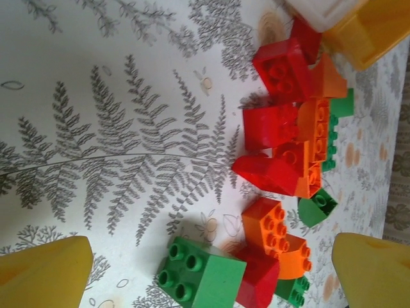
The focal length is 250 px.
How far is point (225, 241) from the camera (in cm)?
19.4
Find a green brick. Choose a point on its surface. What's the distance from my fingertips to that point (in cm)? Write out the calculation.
Where the fingertips would meet: pixel (211, 246), depth ≈ 9.4 cm
Green brick: pixel (202, 272), depth ≈ 13.4 cm
Forward = object depth - fingertip depth = 13.4 - 9.4 = 4.0 cm
Right of the fingertips ≈ -0.5 cm
Down from the fingertips ≈ 3.0 cm
Total distance = √(forward² + right² + down²) = √(4.0² + (-0.5)² + 3.0²) = 5.0 cm
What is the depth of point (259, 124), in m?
0.191
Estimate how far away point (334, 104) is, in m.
0.281
